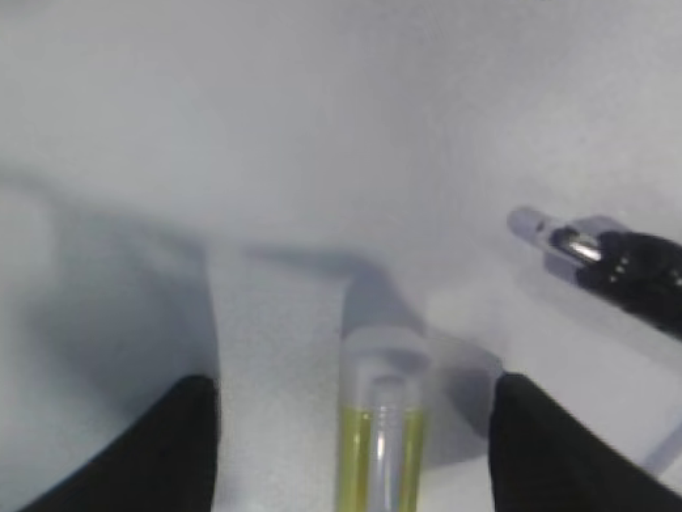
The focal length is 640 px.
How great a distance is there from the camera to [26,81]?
0.10 m

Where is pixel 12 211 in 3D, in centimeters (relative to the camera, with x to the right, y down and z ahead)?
(-5.6, -0.8, 11.0)

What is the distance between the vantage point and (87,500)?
0.257 ft

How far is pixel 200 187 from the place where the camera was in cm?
11.0

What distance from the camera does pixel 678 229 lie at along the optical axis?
11.7cm

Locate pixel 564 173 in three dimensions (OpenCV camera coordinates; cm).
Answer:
(3.9, -1.4, 11.3)

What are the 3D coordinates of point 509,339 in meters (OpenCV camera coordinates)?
(0.032, 0.016, 0.122)

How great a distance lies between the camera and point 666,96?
0.11 meters

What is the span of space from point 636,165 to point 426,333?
47mm

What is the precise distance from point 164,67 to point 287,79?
2.0cm

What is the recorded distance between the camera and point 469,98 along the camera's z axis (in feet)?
0.35

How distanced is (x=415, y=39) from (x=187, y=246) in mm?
52

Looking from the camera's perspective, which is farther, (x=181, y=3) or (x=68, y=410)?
(x=68, y=410)

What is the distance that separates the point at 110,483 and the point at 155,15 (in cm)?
6.9

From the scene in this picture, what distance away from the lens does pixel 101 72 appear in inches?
4.08

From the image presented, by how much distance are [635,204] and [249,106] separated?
70 mm

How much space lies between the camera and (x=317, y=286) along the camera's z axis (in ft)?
0.38

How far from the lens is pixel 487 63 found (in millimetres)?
107

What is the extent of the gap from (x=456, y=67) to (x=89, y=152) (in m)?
0.06
